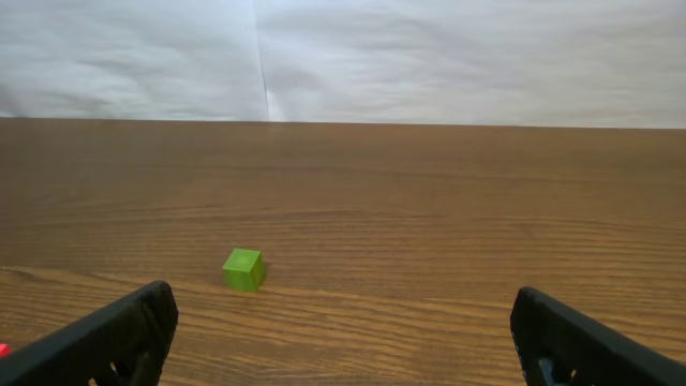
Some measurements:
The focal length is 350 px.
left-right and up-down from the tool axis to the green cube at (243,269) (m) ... left by 0.091 / down by 0.132
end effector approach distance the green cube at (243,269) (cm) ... 17.0
